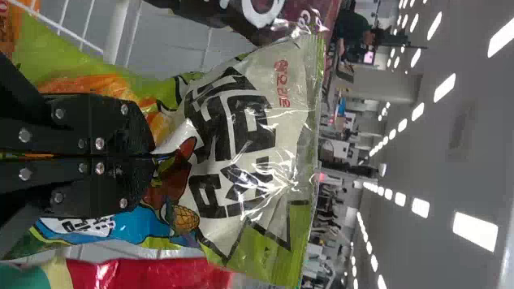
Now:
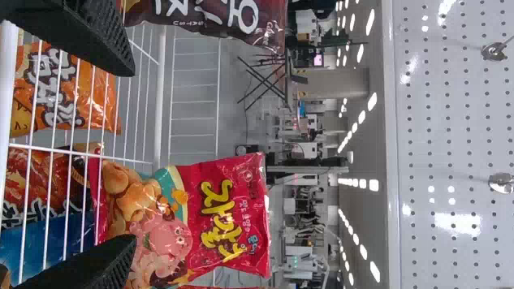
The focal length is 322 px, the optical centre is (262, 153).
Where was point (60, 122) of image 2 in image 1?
out of view
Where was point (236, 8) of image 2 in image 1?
out of view
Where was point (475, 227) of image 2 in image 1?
out of view
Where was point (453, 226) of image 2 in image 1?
out of view
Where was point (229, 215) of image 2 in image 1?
out of view
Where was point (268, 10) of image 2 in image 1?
out of view
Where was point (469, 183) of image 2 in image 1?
out of view
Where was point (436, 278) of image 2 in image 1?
out of view
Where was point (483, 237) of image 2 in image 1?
out of view
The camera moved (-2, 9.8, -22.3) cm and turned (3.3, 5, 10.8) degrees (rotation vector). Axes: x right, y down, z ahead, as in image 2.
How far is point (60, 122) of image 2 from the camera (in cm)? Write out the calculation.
In image 1: out of view, so can't triangulate
Depth by eye: about 49.0 cm
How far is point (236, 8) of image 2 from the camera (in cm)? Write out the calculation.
In image 1: out of view, so can't triangulate
Depth by eye: about 45.1 cm
